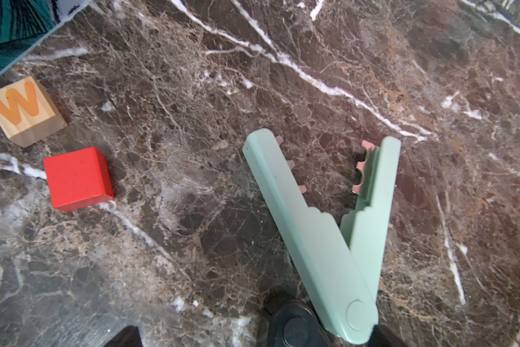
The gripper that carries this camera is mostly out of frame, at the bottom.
<question>Looking at the fingertips, which is closer: the dark brown marble-look slab at pixel (467, 78) or the red block at pixel (77, 176)? Return JSON.</question>
<answer>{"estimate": "red block"}</answer>
